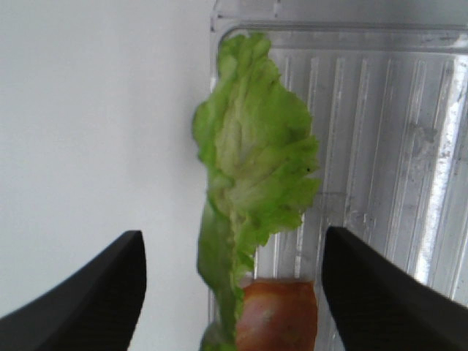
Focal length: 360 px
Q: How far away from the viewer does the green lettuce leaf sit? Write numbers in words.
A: Fifteen centimetres
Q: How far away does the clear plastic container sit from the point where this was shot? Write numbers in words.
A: Sixteen centimetres
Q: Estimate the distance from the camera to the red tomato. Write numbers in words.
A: Nineteen centimetres
